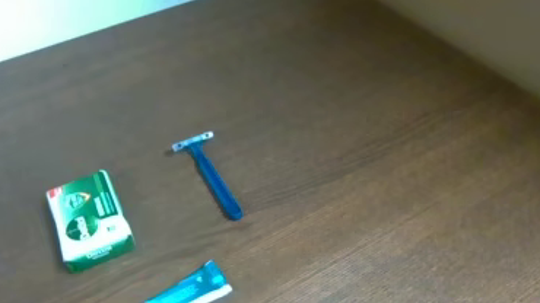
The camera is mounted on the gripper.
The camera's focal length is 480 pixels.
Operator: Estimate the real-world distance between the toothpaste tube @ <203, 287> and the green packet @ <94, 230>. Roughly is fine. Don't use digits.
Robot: Eleven centimetres.
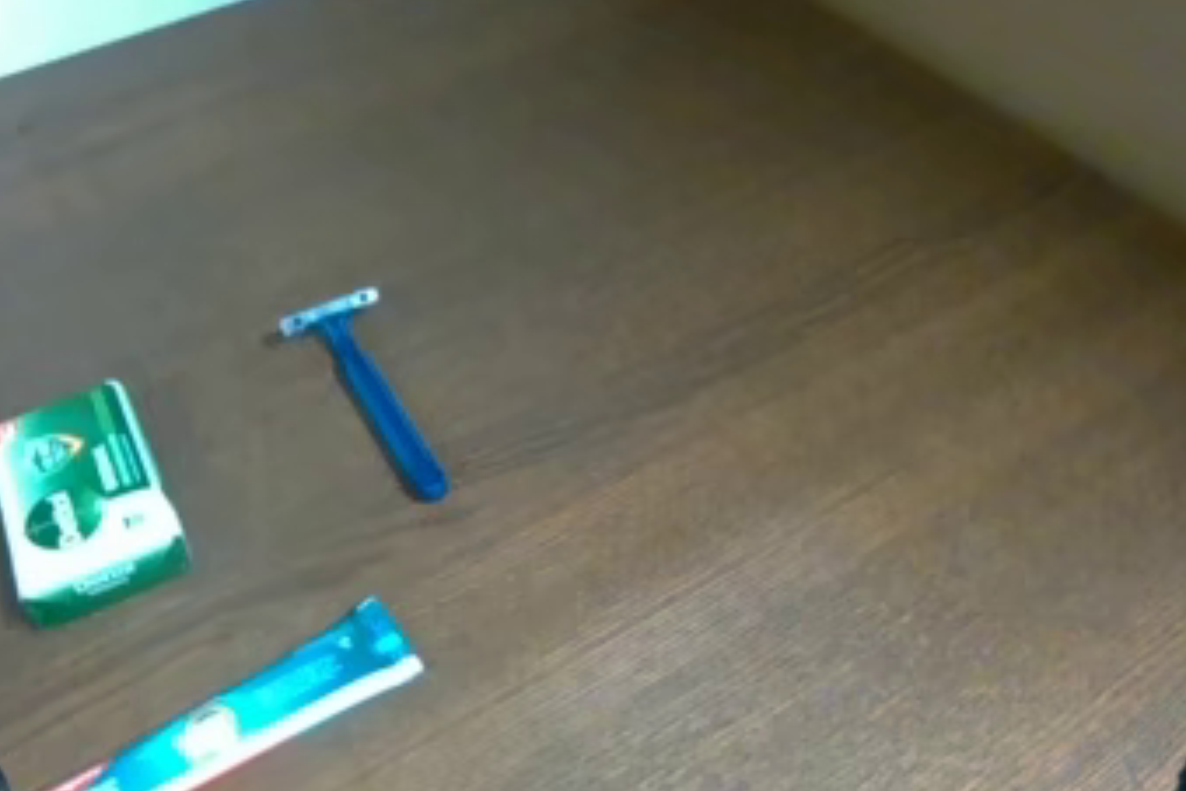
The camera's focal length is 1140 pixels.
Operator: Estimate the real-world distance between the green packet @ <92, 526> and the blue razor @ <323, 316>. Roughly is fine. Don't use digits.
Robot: Fourteen centimetres.
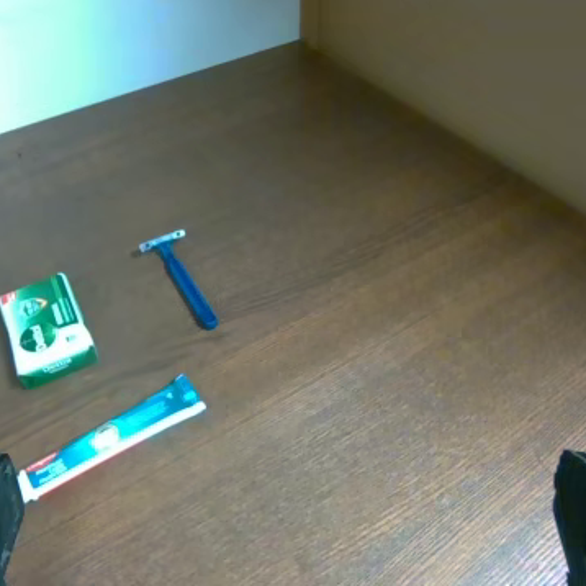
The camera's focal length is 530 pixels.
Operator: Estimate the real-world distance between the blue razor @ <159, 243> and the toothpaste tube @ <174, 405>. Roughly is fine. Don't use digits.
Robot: Eighteen centimetres.
